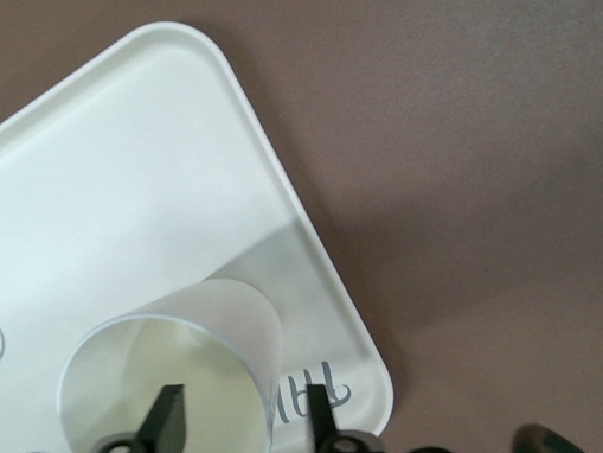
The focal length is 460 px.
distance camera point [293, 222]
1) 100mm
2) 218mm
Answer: 2
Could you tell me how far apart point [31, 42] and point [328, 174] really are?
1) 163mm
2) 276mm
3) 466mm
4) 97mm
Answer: 1
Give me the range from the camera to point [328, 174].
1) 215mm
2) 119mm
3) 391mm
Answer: 1
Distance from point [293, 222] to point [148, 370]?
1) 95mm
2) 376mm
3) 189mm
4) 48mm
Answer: 1
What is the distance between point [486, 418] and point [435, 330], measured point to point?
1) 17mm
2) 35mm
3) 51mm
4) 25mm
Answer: 3
